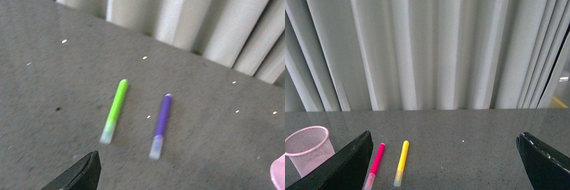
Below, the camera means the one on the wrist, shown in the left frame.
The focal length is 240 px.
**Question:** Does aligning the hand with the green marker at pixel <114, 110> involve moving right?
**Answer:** no

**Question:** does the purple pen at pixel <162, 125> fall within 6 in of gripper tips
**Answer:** no

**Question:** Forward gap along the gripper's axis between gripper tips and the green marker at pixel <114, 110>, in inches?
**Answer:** 10.2 in

